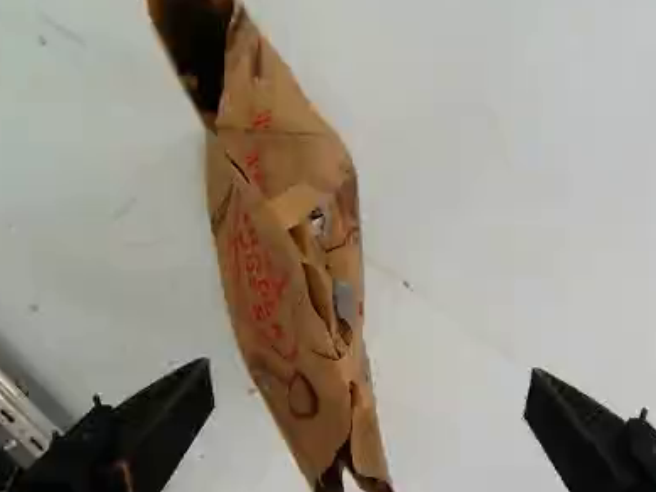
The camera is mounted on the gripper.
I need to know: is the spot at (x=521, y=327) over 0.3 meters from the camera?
yes

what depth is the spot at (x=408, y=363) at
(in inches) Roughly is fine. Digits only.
25

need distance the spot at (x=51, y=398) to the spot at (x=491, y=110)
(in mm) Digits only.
747

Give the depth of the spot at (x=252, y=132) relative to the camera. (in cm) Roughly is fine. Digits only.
27

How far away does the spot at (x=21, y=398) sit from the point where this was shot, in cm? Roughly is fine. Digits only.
53

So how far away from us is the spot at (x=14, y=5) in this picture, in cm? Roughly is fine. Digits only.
50

